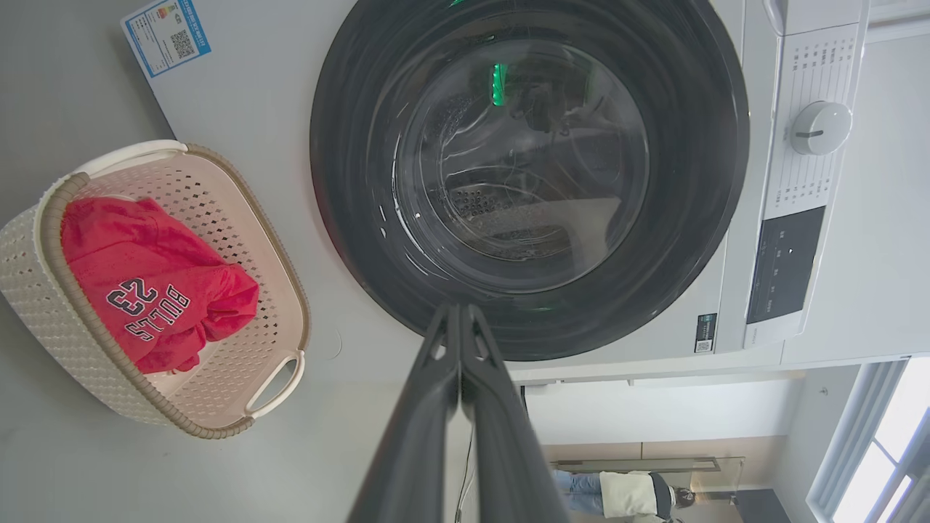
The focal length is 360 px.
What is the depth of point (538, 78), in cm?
39.6
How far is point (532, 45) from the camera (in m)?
0.370
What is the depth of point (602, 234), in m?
0.446
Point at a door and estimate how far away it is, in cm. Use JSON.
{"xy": [530, 173], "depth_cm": 45.4}
